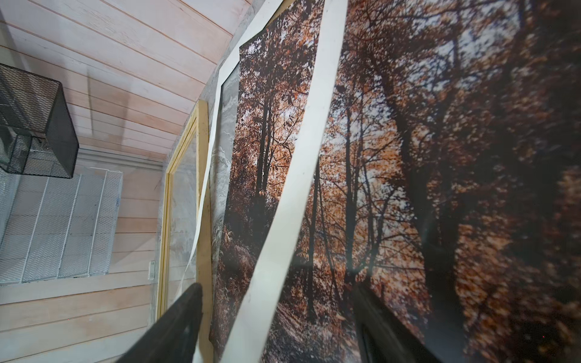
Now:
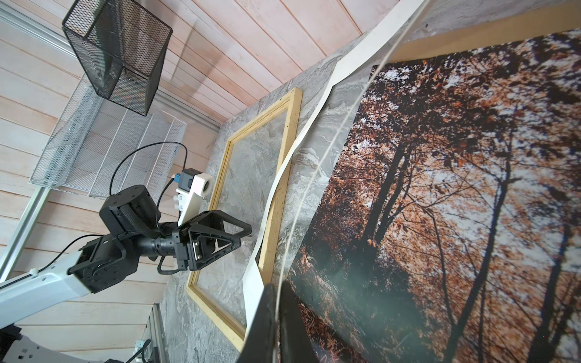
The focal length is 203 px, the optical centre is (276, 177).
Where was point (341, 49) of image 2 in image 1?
[224, 53]
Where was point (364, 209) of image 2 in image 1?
[254, 168]
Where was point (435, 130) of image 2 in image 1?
[280, 79]
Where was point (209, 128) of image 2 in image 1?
[152, 170]
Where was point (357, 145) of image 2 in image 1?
[243, 118]
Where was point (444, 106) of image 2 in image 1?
[282, 58]
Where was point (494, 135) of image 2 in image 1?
[307, 64]
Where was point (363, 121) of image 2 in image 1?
[243, 95]
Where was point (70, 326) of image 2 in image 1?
out of view
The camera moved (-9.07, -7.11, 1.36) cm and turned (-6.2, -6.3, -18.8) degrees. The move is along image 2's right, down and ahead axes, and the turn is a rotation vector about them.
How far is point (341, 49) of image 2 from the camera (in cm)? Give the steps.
Match in image 1: (224, 53)
Lens distortion: small, but non-square pixels can throw off triangulation
Depth by eye ≈ 36.7 cm
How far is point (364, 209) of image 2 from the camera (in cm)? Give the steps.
Match in image 1: (254, 168)
Lens distortion: small
Corrected for the turn = (254, 168) rotated by (6.2, 6.3, 18.8) degrees = (284, 143)
Shift in x = 284 - 364 = -80 px
Pixels from centre = 284 - 276 = 8 px
Depth = (focal length * move right - pixels from centre * move ahead) / shift = (203 * (-9.07) - 8 * 1.36) / (-80) = (-1841.21 - 10.88) / (-80) = -1852.09 / (-80) = 23.2 cm
